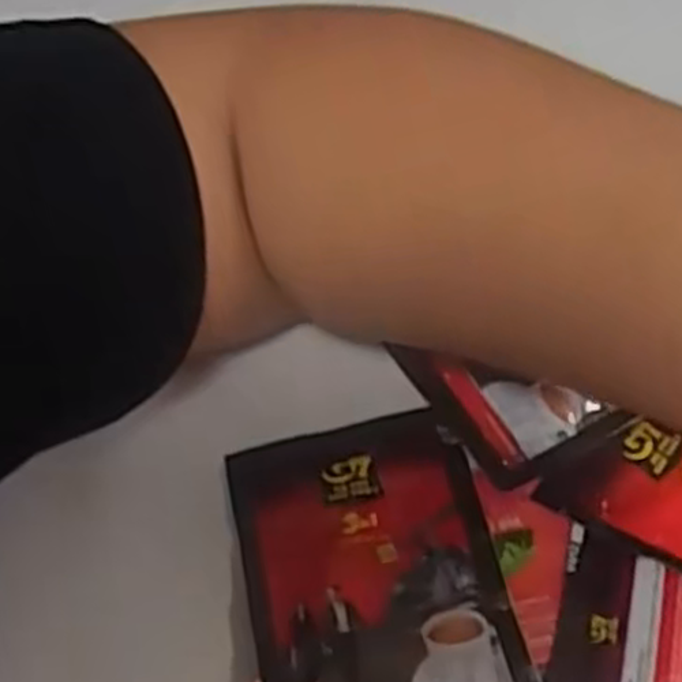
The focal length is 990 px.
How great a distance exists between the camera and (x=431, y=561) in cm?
25.9

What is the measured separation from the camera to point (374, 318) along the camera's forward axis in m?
0.270

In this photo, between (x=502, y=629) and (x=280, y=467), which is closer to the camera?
(x=502, y=629)

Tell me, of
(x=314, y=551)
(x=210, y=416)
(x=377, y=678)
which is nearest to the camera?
(x=377, y=678)

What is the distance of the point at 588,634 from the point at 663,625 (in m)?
0.019

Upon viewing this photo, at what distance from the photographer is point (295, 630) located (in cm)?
25.0

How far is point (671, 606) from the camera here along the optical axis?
0.249 metres

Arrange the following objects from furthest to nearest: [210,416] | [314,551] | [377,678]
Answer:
[210,416], [314,551], [377,678]

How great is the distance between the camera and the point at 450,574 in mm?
256

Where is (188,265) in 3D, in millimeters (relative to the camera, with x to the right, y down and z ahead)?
(-41, -20, 277)

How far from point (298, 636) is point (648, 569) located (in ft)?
0.310

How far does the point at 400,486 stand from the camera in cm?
27.5

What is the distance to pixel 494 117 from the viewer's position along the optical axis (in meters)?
0.228

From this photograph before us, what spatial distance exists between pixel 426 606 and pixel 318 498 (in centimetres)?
4.4

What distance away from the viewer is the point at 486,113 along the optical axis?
9.06 inches

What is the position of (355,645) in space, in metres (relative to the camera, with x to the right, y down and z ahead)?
(0.004, 0.077, 0.244)

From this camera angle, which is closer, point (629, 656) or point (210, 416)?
point (629, 656)

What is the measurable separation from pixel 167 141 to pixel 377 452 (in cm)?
10.1

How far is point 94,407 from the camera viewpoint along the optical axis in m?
0.283

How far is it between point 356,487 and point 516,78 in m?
0.115

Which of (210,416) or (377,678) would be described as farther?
(210,416)

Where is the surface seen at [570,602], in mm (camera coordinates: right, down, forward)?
(61, 69, 254)
